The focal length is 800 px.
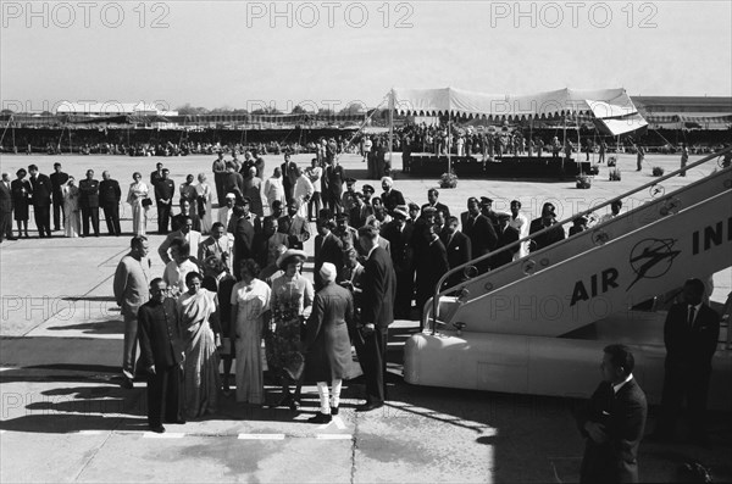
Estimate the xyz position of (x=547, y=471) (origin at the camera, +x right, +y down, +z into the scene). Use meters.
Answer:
(1.46, 1.85, 6.41)

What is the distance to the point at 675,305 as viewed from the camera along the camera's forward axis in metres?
7.00

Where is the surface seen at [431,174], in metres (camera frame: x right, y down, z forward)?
(2.61, -2.68, 31.78)

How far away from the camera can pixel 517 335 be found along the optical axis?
8.09 m

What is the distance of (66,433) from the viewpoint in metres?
7.26

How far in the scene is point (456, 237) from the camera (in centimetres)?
1024

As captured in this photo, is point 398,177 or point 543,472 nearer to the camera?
point 543,472

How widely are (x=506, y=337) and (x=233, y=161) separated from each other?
13.6 m

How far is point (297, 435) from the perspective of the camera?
7207 mm

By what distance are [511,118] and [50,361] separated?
77.0 feet

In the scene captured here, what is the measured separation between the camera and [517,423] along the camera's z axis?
7.41 m

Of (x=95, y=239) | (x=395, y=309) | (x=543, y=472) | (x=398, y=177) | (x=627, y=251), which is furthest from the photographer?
(x=398, y=177)

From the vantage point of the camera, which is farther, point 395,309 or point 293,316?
point 395,309

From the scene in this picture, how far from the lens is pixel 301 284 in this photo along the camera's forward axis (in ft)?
25.9

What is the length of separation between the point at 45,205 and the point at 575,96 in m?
18.3

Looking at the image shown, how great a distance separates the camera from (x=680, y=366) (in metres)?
6.93

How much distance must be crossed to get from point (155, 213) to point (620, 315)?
14435 mm

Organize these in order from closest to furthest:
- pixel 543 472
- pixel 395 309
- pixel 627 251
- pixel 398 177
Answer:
pixel 543 472, pixel 627 251, pixel 395 309, pixel 398 177

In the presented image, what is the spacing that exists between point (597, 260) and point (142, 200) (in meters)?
11.4

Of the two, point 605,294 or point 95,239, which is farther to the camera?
point 95,239

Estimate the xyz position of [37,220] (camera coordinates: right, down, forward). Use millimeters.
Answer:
(-7268, -485, 17594)

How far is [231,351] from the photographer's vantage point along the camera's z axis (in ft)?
27.0

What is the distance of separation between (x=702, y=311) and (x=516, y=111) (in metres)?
22.4
